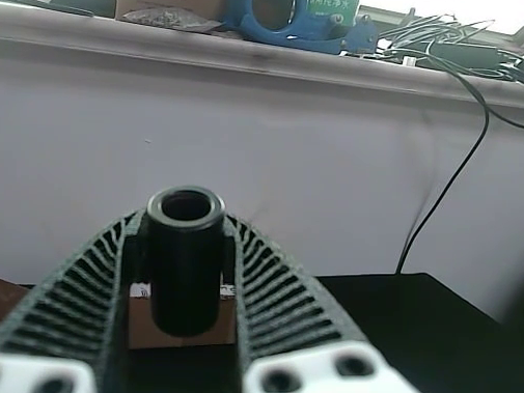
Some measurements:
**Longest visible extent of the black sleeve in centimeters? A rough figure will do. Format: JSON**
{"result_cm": 4}

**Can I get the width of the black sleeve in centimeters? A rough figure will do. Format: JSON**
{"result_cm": 2}

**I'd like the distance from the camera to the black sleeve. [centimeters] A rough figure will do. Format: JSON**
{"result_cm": 13}

